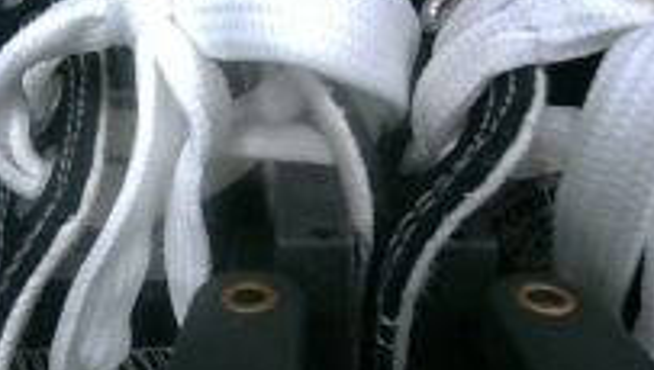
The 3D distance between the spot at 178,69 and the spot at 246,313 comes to 0.030 m.
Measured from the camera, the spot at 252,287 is 0.075 m away.
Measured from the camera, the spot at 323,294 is 0.081 m away.
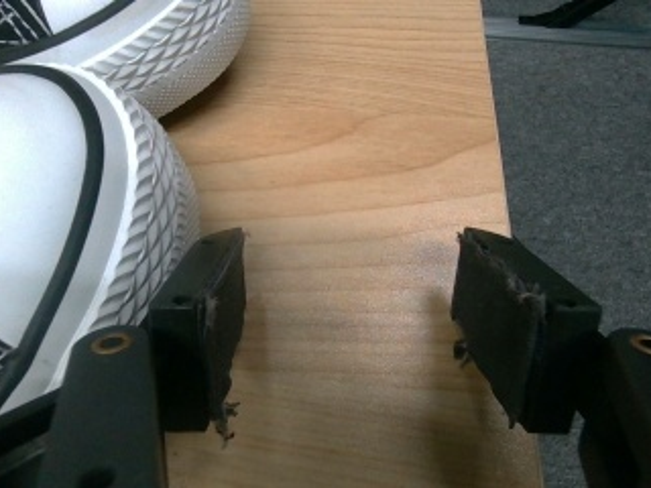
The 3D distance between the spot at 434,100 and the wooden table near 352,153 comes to 0.036 m.
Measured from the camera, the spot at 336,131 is 0.141 m away.
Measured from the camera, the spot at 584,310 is 0.066 m away.
